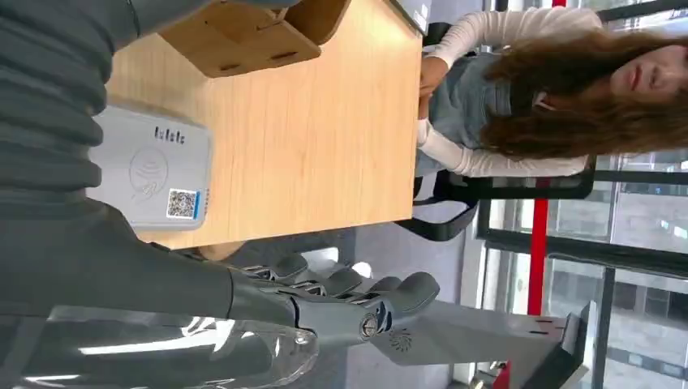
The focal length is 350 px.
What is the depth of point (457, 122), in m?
0.939
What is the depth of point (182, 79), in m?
0.293
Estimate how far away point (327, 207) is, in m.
0.461
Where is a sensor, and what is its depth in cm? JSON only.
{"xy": [151, 174], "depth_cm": 25.0}
